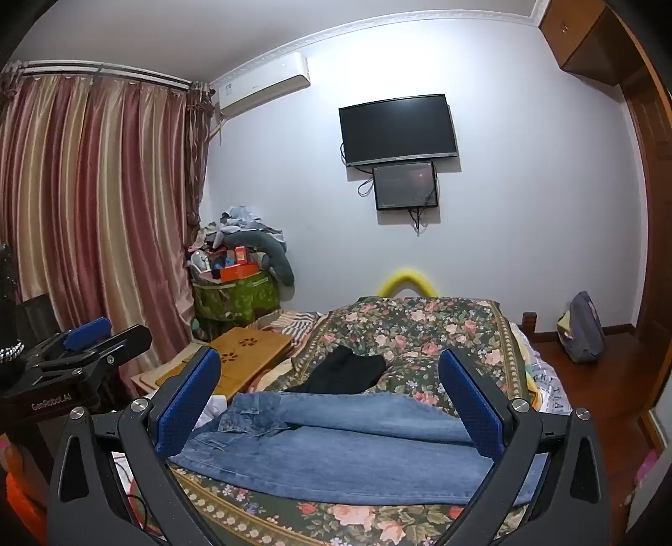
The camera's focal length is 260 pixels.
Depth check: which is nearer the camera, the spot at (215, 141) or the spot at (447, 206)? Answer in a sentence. Comparing how far the spot at (215, 141) and the spot at (447, 206) are from the camera, the nearer is the spot at (447, 206).
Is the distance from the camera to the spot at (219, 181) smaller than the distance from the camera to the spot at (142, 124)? no
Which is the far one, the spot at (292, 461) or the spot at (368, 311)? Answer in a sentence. Between the spot at (292, 461) and the spot at (368, 311), the more distant from the lens is the spot at (368, 311).
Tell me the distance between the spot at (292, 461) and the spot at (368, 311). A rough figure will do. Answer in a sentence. Taking depth into account, the spot at (292, 461) and the spot at (368, 311) are 0.7 m apart.
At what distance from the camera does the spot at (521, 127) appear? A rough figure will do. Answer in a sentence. The camera is separated from the spot at (521, 127) by 1.1 m.
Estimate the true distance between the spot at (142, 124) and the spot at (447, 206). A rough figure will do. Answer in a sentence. A string stretched from the spot at (142, 124) to the spot at (447, 206) would measure 2.3 m.
